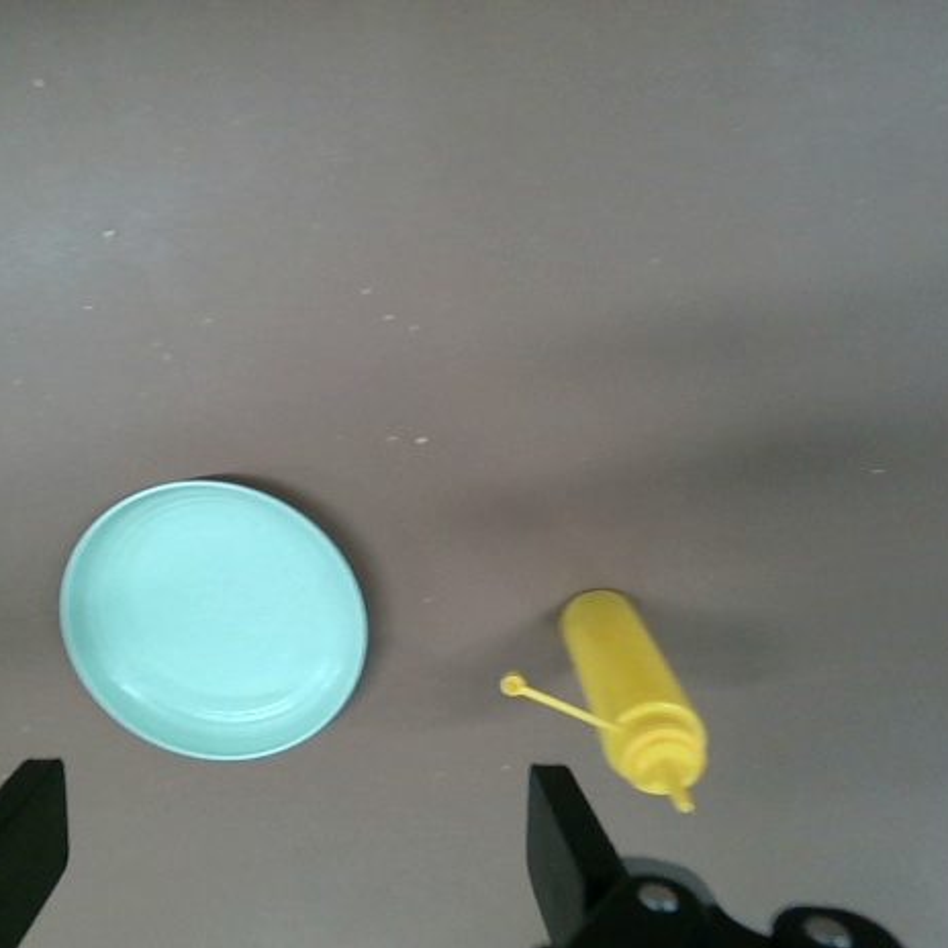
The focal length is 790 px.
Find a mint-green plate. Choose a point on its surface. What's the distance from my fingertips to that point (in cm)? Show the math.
Where the fingertips would meet: pixel (306, 781), depth ≈ 16.4 cm
Mint-green plate: pixel (215, 613), depth ≈ 53.2 cm
Ahead = object depth - fingertip depth = 53.2 - 16.4 = 36.8 cm
Right of the fingertips ≈ -8.5 cm
Down from the fingertips ≈ 2.1 cm
Distance = √(ahead² + right² + down²) = √(36.8² + (-8.5)² + 2.1²) = 37.8 cm
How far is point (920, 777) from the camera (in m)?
0.529
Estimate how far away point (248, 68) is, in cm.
43.7
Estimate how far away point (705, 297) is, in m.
0.451
